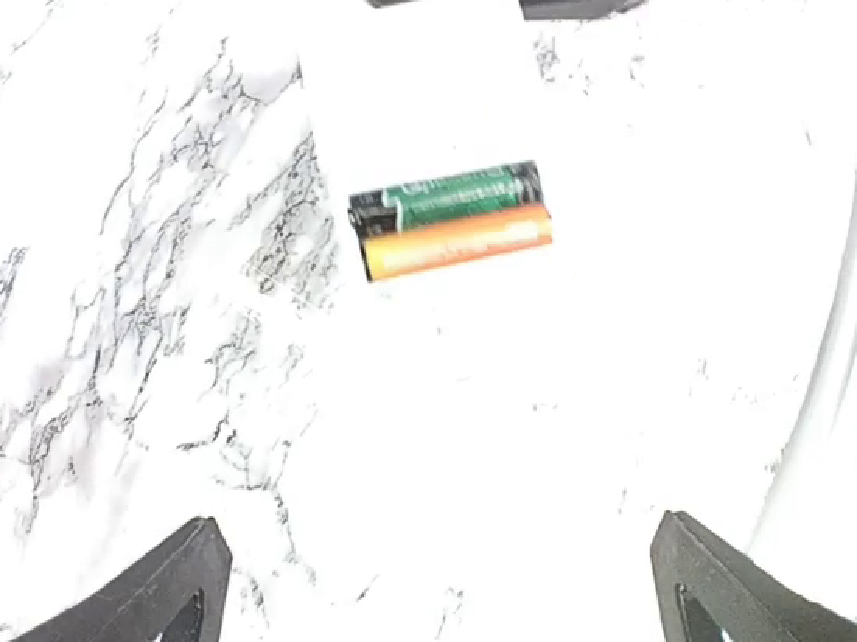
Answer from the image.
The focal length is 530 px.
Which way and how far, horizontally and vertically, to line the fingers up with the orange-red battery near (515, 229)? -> right: 17 millimeters / up: 49 millimeters
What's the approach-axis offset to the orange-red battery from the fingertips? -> about 47 millimeters
